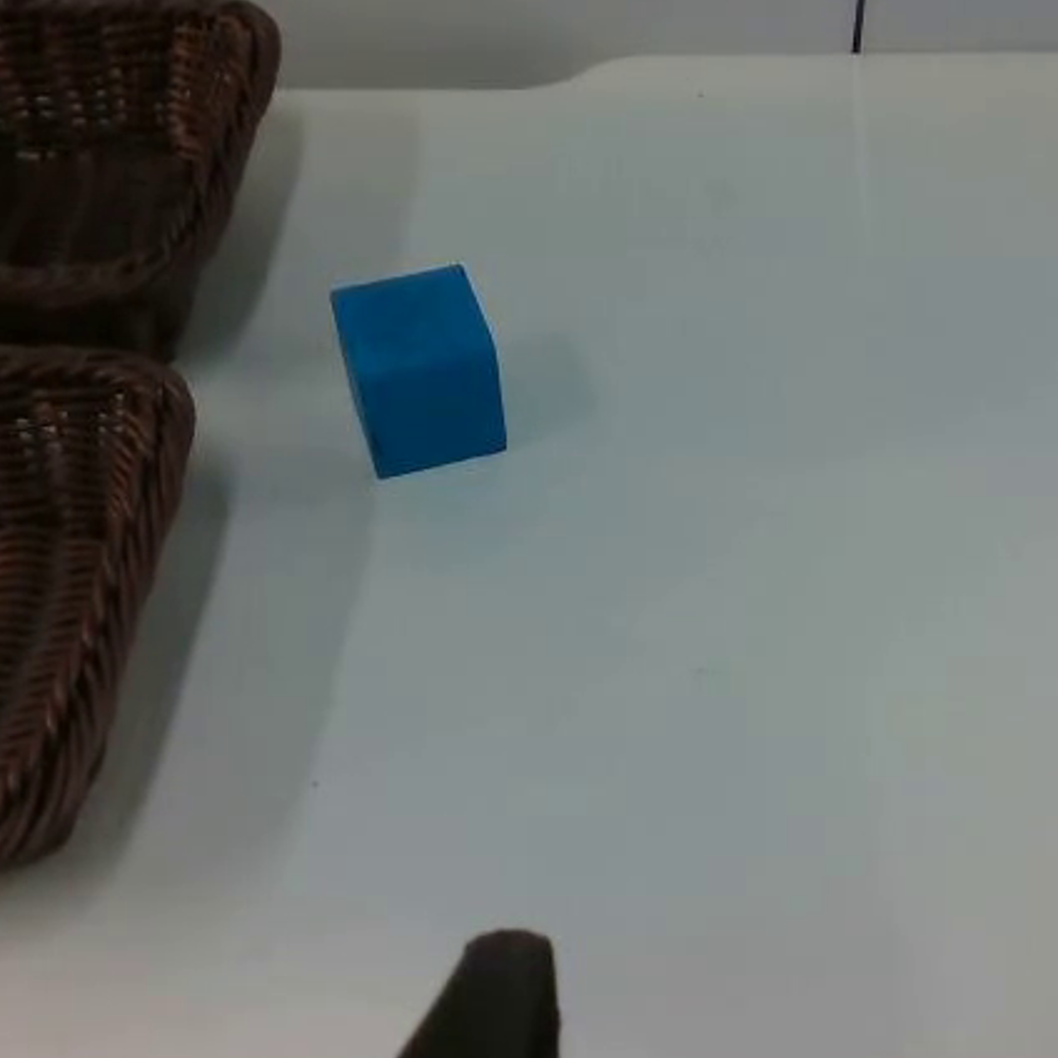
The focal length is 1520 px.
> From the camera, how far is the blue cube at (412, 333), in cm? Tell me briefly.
The blue cube at (412, 333) lies at roughly 52.3 cm from the camera.
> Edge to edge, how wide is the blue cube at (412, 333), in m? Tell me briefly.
Side to side, the width of the blue cube at (412, 333) is about 0.051 m.
